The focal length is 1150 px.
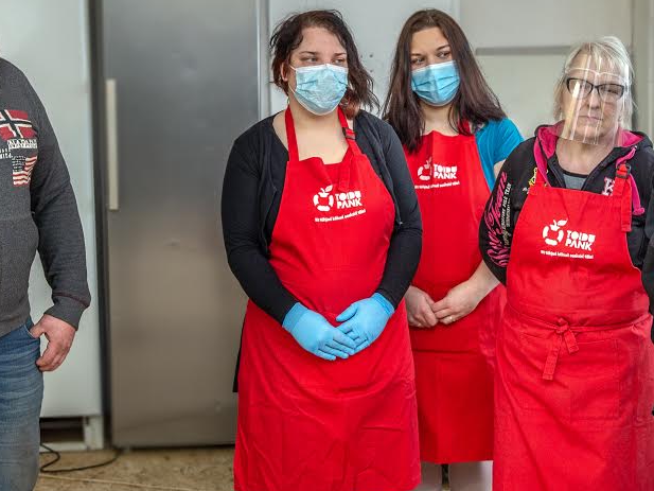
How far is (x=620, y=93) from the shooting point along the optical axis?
244 cm

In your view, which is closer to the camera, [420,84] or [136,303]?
[420,84]

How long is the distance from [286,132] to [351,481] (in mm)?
806

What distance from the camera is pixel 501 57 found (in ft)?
14.8

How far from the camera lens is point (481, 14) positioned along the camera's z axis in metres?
4.50

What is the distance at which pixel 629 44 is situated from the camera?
15.0ft

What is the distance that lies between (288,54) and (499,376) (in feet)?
2.85

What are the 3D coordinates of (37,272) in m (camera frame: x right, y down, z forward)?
(-1.05, 0.10, 4.26)

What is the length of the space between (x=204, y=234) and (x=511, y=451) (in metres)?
2.03

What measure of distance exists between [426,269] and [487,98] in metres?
0.45

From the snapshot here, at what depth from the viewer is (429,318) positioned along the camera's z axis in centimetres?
279

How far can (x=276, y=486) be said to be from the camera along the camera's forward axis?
2.62 m

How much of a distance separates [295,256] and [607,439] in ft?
2.58

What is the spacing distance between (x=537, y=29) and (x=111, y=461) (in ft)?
7.60

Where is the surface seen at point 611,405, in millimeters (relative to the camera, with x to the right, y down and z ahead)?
(603, 340, 2420)

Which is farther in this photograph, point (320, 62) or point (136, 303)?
point (136, 303)

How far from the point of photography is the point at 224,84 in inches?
165

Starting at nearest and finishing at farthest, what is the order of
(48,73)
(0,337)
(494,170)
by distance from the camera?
1. (0,337)
2. (494,170)
3. (48,73)

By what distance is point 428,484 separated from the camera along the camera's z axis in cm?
292

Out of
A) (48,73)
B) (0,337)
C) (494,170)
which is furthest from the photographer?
(48,73)

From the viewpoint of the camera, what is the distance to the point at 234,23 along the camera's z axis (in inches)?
163

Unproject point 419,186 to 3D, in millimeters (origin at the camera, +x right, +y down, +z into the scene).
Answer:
(230, -148, 2857)
